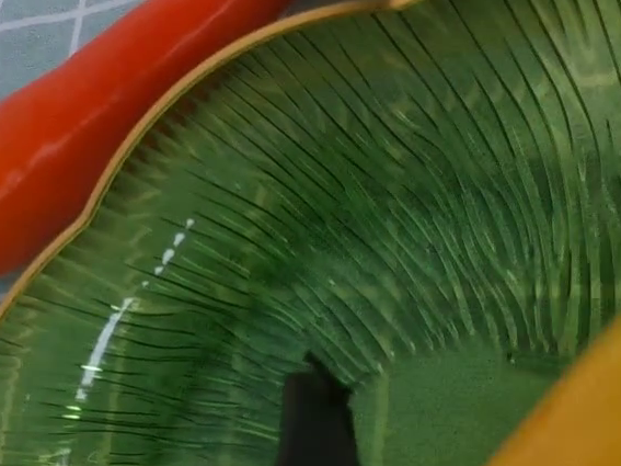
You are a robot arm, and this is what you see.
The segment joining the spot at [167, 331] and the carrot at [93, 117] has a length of 6.4 centimeters.
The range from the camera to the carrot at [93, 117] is 26.2 centimeters.
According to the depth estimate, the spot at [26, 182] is 26.3 centimeters from the camera.
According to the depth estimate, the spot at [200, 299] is 23.9 centimeters from the camera.
